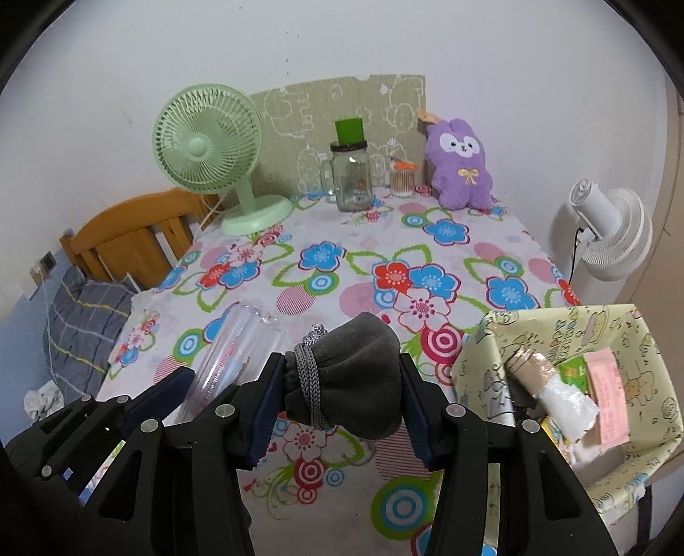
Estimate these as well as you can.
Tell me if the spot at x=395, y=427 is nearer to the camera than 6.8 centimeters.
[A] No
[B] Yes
A

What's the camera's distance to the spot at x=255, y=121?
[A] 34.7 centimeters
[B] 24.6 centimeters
A

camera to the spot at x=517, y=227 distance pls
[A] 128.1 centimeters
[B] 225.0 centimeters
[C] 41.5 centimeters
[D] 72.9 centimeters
C

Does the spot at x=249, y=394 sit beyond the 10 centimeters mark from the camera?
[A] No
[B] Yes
A

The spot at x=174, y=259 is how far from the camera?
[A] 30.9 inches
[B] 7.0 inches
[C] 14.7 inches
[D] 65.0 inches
A

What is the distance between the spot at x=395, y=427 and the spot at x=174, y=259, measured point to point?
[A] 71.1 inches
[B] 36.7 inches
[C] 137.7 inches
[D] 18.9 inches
B

